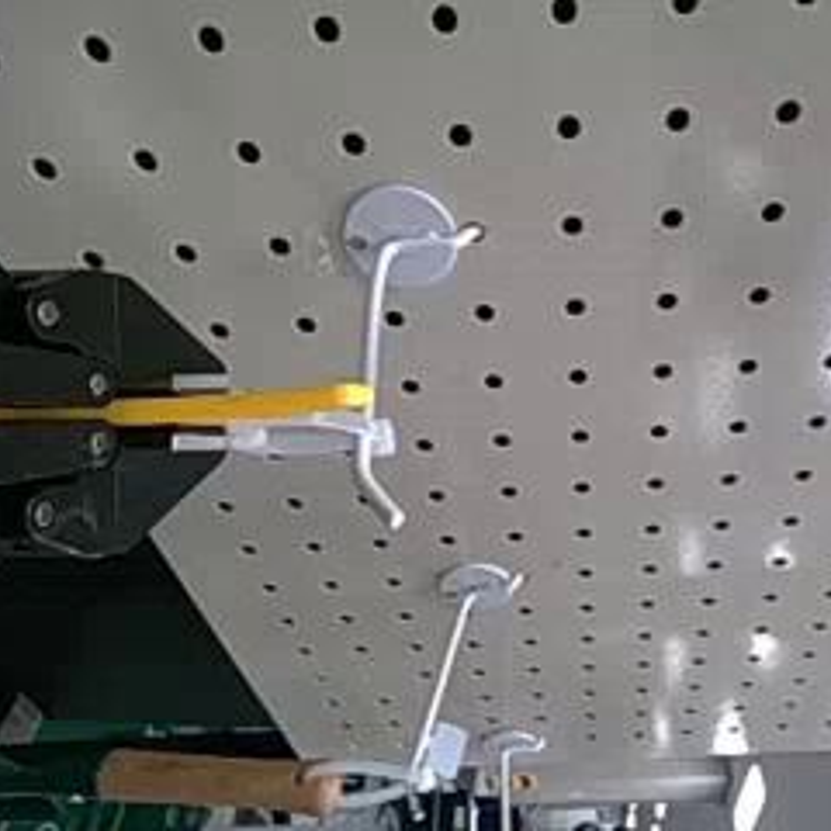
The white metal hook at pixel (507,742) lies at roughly 0.450 meters from the camera.
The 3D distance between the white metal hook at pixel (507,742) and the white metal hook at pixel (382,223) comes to 0.346 meters.
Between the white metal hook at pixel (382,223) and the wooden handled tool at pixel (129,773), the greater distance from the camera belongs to the wooden handled tool.
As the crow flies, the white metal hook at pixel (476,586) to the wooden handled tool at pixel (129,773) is 0.151 meters.
